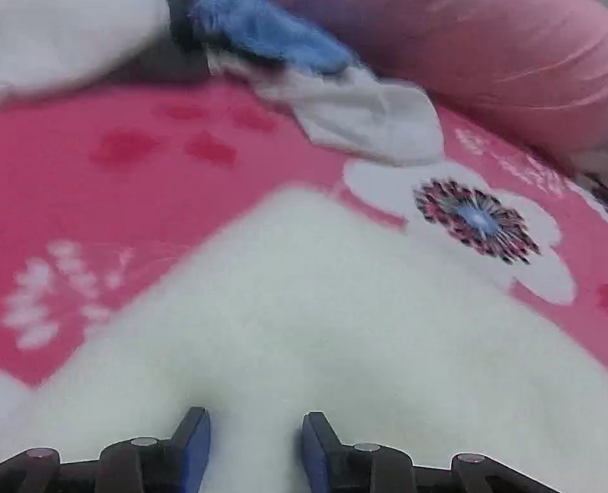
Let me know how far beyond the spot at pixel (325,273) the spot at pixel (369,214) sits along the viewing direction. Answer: 19.6 centimeters
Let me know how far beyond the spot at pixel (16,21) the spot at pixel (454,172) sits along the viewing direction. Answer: 13.7 centimeters
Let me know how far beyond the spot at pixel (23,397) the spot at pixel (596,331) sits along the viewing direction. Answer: 20.5 centimeters
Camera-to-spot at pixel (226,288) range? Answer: 17.8 centimeters
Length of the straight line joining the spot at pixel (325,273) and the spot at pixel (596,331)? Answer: 32.6 centimeters
